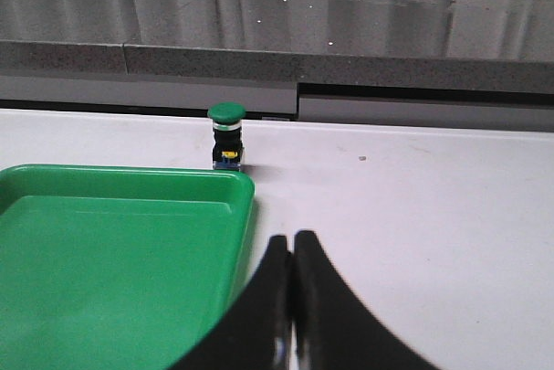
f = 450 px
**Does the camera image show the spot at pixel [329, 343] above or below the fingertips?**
The spot at pixel [329, 343] appears below the fingertips in the camera image.

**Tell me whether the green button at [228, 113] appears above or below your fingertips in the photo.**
In the photo, the green button at [228, 113] is above the fingertips.

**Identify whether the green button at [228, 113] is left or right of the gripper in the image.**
The answer is left.

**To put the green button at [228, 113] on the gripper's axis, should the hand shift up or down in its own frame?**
Move down.

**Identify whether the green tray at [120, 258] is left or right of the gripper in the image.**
The answer is left.

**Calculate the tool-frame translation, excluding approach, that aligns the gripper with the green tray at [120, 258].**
Go 14.3 cm to the left and 14.7 cm down.

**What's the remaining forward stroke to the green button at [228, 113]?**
Approximately 33.0 cm.

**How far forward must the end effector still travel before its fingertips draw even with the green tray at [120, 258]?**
21.8 cm along the approach axis.

